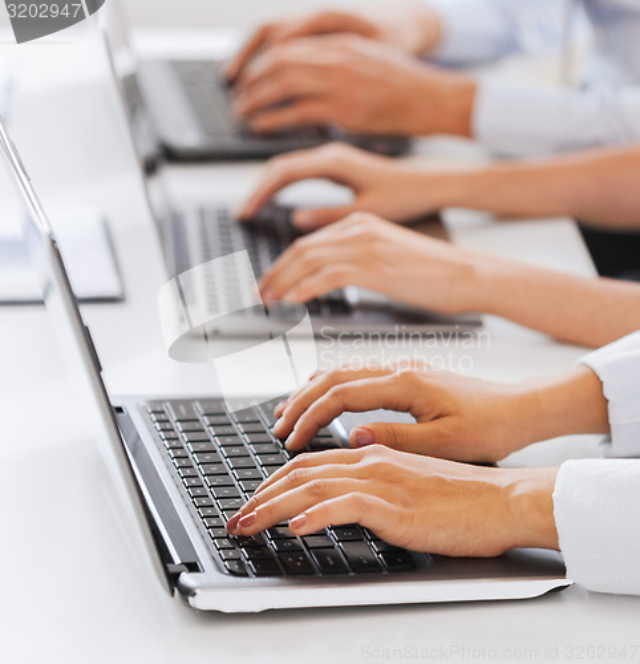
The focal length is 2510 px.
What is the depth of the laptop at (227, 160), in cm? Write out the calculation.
Opposite edges: (107, 22), (477, 330)
True size ≈ 38.3 cm
Size in pixels = √((477 − 107)² + (330 − 22)²) = 481 px
Depth = focal length × true size ÷ size in pixels = 2510 × 38.3 ÷ 481 = 199.9 cm
